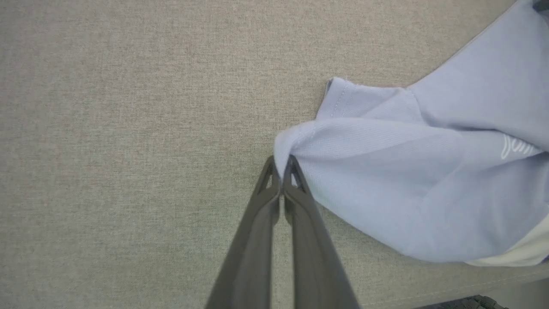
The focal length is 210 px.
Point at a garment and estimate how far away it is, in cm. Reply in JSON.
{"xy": [422, 155], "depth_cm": 13.9}
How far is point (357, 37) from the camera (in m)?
0.176
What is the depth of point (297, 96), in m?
0.161
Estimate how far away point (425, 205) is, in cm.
15.5
